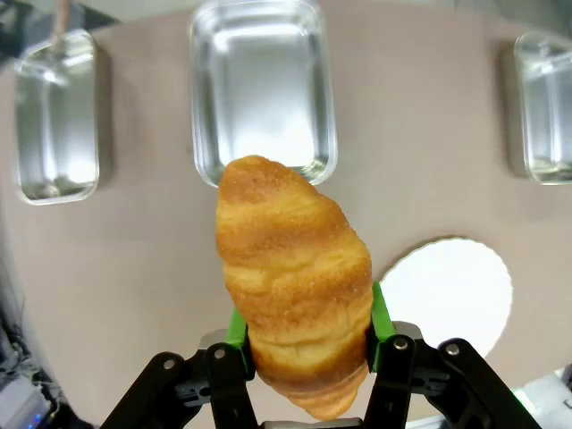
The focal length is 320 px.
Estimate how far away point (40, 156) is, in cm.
32.6
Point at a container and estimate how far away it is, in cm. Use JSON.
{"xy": [261, 98], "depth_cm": 33.6}
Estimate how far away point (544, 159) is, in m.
0.348
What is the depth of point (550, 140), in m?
0.342
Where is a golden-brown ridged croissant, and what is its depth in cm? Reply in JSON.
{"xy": [297, 265], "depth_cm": 11.1}
